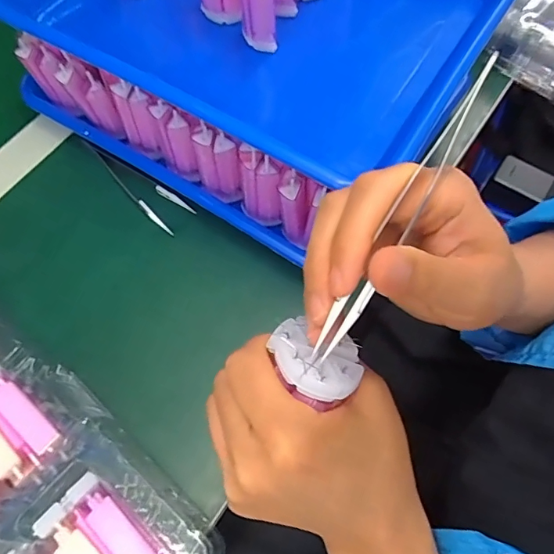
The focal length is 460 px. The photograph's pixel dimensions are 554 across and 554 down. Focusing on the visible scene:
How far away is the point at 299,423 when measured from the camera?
18.2cm

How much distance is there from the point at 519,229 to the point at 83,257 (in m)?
0.322

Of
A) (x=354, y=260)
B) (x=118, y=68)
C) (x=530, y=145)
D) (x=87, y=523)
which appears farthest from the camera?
(x=530, y=145)

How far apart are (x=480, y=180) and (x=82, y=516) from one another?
0.705 metres

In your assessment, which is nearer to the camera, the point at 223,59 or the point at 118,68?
the point at 118,68

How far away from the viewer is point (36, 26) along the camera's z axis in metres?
0.323

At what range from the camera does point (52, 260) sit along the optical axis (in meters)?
0.366

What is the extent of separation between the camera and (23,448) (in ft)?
0.913

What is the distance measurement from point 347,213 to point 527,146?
0.667 meters

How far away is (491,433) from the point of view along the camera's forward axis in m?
0.246

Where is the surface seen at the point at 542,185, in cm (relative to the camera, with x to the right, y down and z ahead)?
(36.8, -12.6, 64.4)

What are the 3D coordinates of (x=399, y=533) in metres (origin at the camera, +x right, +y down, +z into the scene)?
(0.053, 0.111, 0.201)

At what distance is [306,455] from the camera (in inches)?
7.05

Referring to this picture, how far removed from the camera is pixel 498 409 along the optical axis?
0.828 feet

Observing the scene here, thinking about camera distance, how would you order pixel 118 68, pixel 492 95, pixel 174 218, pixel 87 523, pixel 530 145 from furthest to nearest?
1. pixel 530 145
2. pixel 492 95
3. pixel 174 218
4. pixel 118 68
5. pixel 87 523

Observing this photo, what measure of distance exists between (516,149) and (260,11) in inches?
21.47

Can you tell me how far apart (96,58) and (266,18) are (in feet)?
0.385

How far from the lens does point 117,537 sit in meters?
0.255

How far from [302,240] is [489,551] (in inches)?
8.79

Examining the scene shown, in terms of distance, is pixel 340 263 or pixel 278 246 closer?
pixel 340 263

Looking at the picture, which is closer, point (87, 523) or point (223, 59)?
point (87, 523)

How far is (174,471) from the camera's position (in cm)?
30.2

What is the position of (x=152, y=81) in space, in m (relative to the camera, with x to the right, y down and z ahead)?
(-0.079, -0.124, 0.296)
